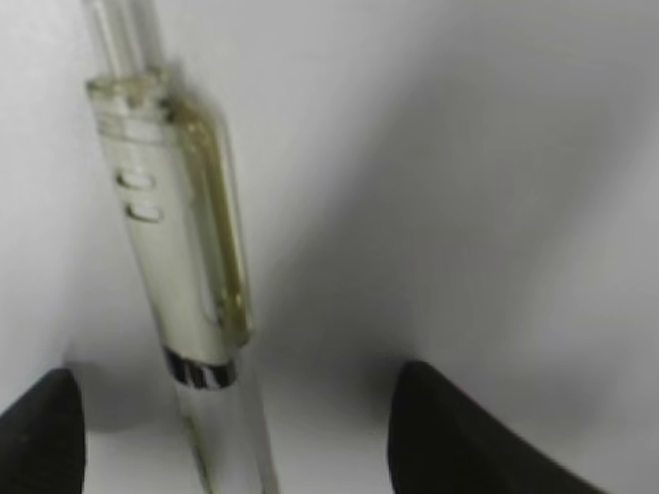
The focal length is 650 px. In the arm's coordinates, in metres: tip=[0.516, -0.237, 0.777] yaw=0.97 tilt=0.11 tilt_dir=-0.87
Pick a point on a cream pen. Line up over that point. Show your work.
Cream pen: pixel (197, 320)
Where the gripper would land: (239, 418)
Offset right in the image ≈ -0.006 m
Offset up in the image ≈ 0.027 m
Image right, in the arm's axes = (cos(yaw), sin(yaw)) = (cos(0.97), sin(0.97)) = (0.565, 0.825)
Image up, in the arm's axes = (-sin(yaw), cos(yaw)) = (-0.825, 0.565)
Move = offset right * image right + offset up * image up = -0.006 * (0.565, 0.825) + 0.027 * (-0.825, 0.565) = (-0.026, 0.010) m
Target = tip + move = (0.516, -0.237) + (-0.026, 0.010) = (0.490, -0.227) m
Distance to move = sqrt((-0.026)^2 + 0.010^2) = 0.028 m
Lined up to begin with (within 0.02 m)? 0.028 >= 0.02, so no
